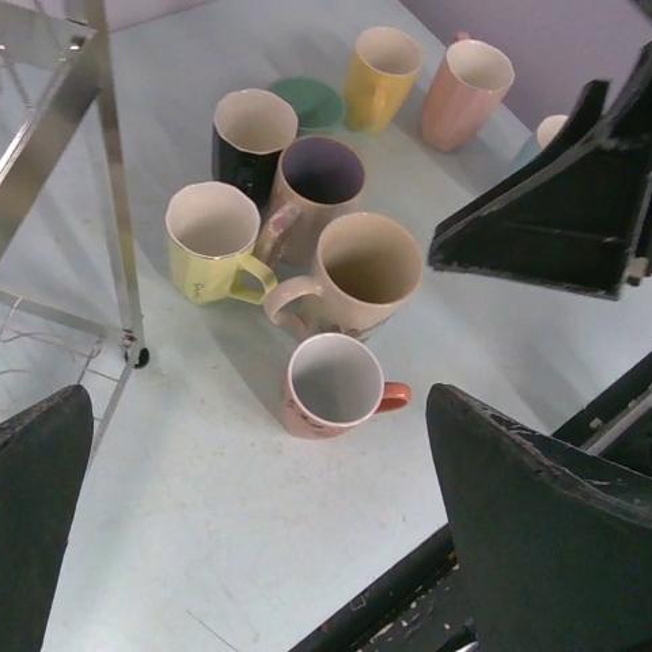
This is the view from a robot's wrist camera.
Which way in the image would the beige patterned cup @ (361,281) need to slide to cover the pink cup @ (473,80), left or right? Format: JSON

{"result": "right"}

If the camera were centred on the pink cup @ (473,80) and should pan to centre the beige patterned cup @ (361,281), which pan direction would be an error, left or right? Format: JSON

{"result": "right"}

